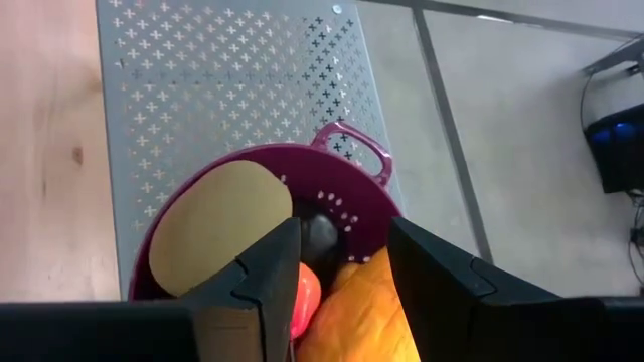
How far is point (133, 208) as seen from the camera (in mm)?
207

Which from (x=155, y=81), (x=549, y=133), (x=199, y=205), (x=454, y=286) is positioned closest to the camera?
(x=454, y=286)

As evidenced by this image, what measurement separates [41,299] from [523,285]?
368mm

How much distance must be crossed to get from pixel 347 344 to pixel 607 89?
9.988 ft

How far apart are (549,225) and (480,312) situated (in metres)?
2.149

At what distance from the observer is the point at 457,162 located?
1649 millimetres

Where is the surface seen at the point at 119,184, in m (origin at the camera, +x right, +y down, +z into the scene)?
(-0.128, 0.004, 0.207)

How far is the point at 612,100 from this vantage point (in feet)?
7.543

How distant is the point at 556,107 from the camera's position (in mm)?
2059

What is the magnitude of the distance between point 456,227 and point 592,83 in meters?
1.690

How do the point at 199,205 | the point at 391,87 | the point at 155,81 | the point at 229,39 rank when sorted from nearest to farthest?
the point at 199,205
the point at 155,81
the point at 229,39
the point at 391,87

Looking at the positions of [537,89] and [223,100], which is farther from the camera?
[537,89]

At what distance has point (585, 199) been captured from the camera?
1.954m

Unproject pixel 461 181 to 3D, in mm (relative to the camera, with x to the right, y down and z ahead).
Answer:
(700, 15, 1629)

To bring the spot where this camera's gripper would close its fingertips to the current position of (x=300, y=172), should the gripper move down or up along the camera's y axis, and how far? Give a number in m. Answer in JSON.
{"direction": "up", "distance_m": 0.022}

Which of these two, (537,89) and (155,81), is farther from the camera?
(537,89)

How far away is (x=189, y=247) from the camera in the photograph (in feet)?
0.447

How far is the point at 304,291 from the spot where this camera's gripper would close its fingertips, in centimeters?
5.9

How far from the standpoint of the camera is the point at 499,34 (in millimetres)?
2018

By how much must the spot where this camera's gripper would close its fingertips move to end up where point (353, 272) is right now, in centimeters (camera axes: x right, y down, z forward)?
(0.7, 3.0, 6.1)

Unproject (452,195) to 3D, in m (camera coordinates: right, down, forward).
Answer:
(0.638, 0.083, 1.587)

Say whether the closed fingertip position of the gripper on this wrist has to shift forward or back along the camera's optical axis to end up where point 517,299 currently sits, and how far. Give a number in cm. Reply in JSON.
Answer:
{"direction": "back", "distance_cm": 5.2}

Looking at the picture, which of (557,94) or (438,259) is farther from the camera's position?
(557,94)

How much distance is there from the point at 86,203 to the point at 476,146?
5.799 ft

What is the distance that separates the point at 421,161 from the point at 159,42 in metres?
1.457

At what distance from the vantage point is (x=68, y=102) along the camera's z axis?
326 millimetres

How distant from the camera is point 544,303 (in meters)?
0.044
